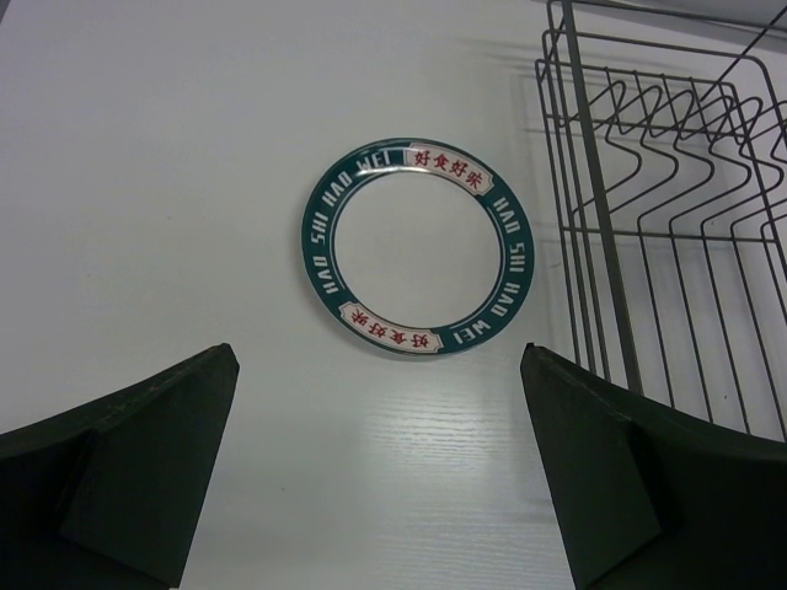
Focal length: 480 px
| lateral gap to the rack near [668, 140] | 27.0 centimetres to the right |
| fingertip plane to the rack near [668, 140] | 32.7 centimetres |
